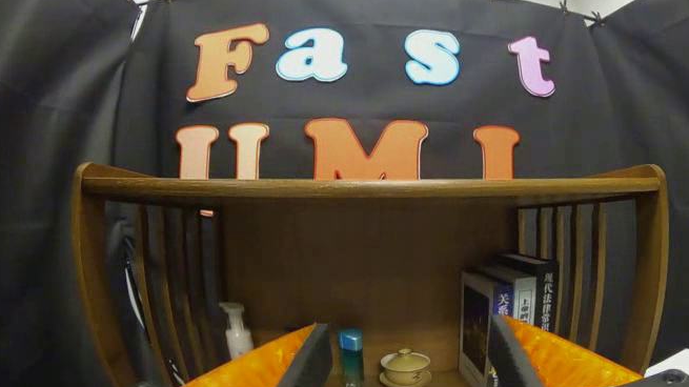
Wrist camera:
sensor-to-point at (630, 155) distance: 0.96 m
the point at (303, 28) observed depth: 1.09 m
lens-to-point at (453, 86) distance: 1.05 m
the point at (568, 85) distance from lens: 1.06 m
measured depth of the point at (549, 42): 1.09 m
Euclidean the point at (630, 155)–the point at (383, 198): 1.26 m
